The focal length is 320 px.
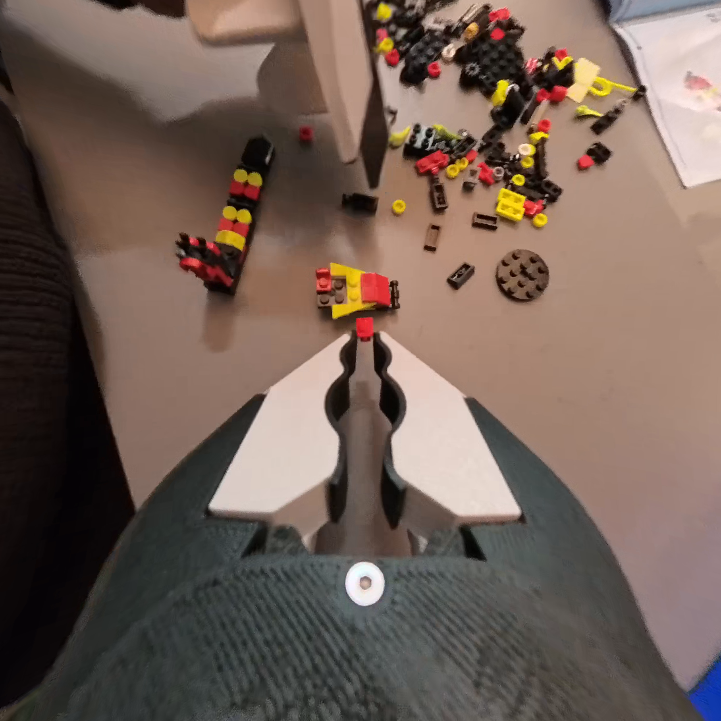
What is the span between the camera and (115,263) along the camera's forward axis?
18.9 centimetres

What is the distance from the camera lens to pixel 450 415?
0.087 m

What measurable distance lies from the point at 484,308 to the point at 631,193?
0.427 feet

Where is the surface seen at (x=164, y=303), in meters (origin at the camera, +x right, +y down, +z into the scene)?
(-0.111, -0.032, 0.186)

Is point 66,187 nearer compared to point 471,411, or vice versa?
point 471,411

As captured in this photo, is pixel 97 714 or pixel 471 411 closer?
pixel 97 714

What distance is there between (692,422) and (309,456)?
0.234 metres

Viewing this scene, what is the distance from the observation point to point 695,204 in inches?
8.14

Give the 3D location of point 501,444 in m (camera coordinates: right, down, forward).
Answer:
(0.035, 0.021, 0.078)

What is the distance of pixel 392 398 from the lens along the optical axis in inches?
4.05

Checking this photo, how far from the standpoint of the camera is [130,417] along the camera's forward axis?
0.175 m

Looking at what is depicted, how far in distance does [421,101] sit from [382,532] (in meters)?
0.268

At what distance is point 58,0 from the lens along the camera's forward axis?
0.215 meters

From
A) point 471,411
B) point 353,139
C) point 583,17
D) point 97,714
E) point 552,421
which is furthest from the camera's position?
point 583,17

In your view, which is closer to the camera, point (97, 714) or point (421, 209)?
point (97, 714)

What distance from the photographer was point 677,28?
226 millimetres

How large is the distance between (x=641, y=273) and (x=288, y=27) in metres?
0.227

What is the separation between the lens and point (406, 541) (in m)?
0.168

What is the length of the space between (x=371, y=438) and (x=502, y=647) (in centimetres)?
13.5

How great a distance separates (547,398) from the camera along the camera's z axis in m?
0.183

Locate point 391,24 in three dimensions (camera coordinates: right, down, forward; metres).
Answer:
(0.022, -0.227, 0.219)

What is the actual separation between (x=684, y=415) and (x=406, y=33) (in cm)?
29.8

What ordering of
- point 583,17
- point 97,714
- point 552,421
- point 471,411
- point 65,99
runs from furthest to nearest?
point 583,17 → point 65,99 → point 552,421 → point 471,411 → point 97,714
